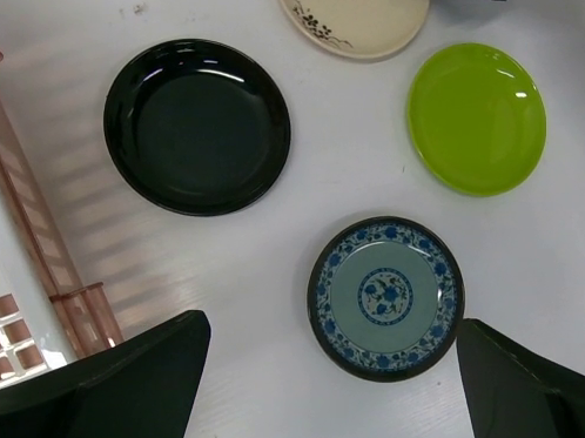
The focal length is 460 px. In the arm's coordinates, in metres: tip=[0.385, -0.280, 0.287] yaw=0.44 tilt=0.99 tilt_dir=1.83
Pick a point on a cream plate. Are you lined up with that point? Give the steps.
Cream plate: at (357, 21)
Spot straight below the gripper: (263, 314)
Gap right in the image ≈ 0.080 m
Gap up in the image ≈ 0.278 m
Image right, in the arm's axes = (cos(yaw), sin(yaw)) = (cos(0.44), sin(0.44)) = (0.905, 0.426)
Image up, in the arm's axes = (-sin(yaw), cos(yaw)) = (-0.426, 0.905)
Move = gap right × image right + gap up × image up = 0.080 × (0.905, 0.426) + 0.278 × (-0.426, 0.905) = (-0.046, 0.286) m
New position = tip + move = (0.385, -0.280) + (-0.046, 0.286) = (0.339, 0.006) m
Length of the move = √((-0.046)² + 0.286²) = 0.290 m
Lined up (within 0.02 m)? 0.290 ≥ 0.02, so no
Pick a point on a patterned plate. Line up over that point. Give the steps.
Patterned plate: at (387, 284)
Spot straight below the gripper: (263, 314)
Gap right in the image ≈ 0.114 m
Gap up in the image ≈ 0.028 m
Image right, in the arm's axes = (cos(yaw), sin(yaw)) = (cos(0.44), sin(0.44)) = (0.905, 0.426)
Image up, in the arm's axes = (-sin(yaw), cos(yaw)) = (-0.426, 0.905)
Move = gap right × image right + gap up × image up = 0.114 × (0.905, 0.426) + 0.028 × (-0.426, 0.905) = (0.091, 0.074) m
New position = tip + move = (0.385, -0.280) + (0.091, 0.074) = (0.476, -0.206) m
Length of the move = √(0.091² + 0.074²) = 0.117 m
Lined up before moving (within 0.02 m)? 0.117 ≥ 0.02, so no
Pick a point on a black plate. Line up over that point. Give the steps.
Black plate: at (199, 127)
Spot straight below the gripper: (263, 314)
Gap right in the image ≈ -0.059 m
Gap up in the image ≈ 0.158 m
Image right, in the arm's axes = (cos(yaw), sin(yaw)) = (cos(0.44), sin(0.44)) = (0.905, 0.426)
Image up, in the arm's axes = (-sin(yaw), cos(yaw)) = (-0.426, 0.905)
Move = gap right × image right + gap up × image up = -0.059 × (0.905, 0.426) + 0.158 × (-0.426, 0.905) = (-0.121, 0.118) m
New position = tip + move = (0.385, -0.280) + (-0.121, 0.118) = (0.264, -0.162) m
Length of the move = √((-0.121)² + 0.118²) = 0.169 m
Lined up before moving (within 0.02 m)? 0.169 ≥ 0.02, so no
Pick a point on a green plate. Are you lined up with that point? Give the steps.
Green plate: at (475, 114)
Spot straight below the gripper: (263, 314)
Gap right in the image ≈ 0.201 m
Gap up in the image ≈ 0.200 m
Image right, in the arm's axes = (cos(yaw), sin(yaw)) = (cos(0.44), sin(0.44)) = (0.905, 0.426)
Image up, in the arm's axes = (-sin(yaw), cos(yaw)) = (-0.426, 0.905)
Move = gap right × image right + gap up × image up = 0.201 × (0.905, 0.426) + 0.200 × (-0.426, 0.905) = (0.097, 0.267) m
New position = tip + move = (0.385, -0.280) + (0.097, 0.267) = (0.482, -0.013) m
Length of the move = √(0.097² + 0.267²) = 0.284 m
Lined up (within 0.02 m)? 0.284 ≥ 0.02, so no
